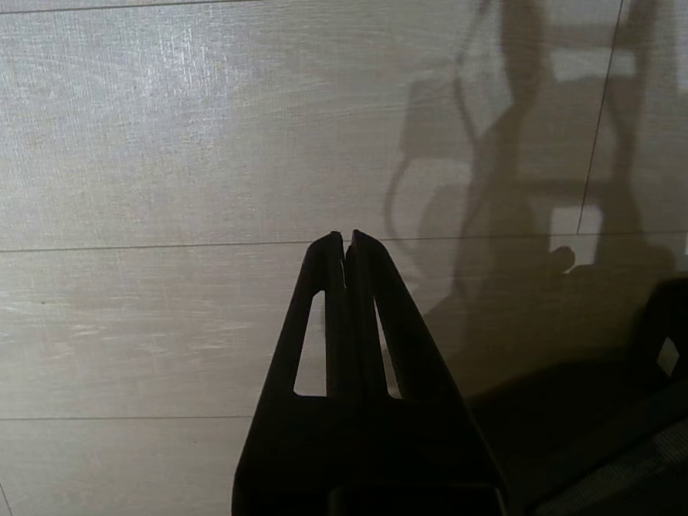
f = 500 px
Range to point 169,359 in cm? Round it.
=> Somewhere near 50 cm.
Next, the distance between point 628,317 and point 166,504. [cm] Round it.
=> ~54 cm
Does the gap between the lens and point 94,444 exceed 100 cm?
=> no
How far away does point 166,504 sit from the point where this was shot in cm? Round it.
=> Around 58 cm.
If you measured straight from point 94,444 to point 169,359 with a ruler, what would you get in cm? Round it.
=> About 15 cm, straight-line.
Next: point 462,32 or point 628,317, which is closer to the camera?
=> That would be point 462,32.
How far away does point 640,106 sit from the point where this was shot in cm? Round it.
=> It's roughly 42 cm from the lens.
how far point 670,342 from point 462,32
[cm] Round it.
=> About 31 cm.
